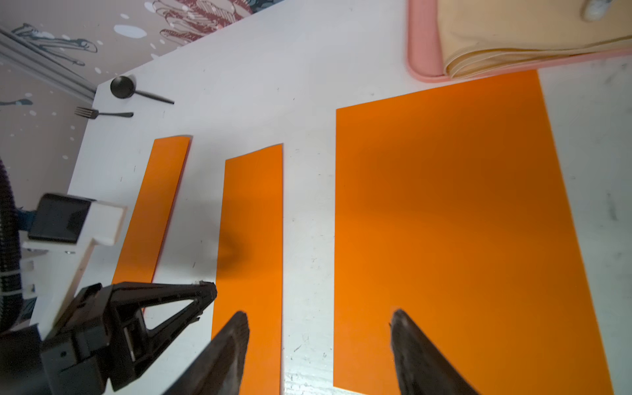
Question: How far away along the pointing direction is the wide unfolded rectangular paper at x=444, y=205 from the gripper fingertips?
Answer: approximately 5.3 in

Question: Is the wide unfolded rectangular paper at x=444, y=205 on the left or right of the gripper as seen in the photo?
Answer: right

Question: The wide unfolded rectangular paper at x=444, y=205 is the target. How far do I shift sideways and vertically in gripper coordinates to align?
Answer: right by 5.0 in, down by 0.9 in

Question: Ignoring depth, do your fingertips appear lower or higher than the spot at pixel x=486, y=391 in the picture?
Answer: higher

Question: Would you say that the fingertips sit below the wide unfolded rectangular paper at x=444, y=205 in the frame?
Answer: yes

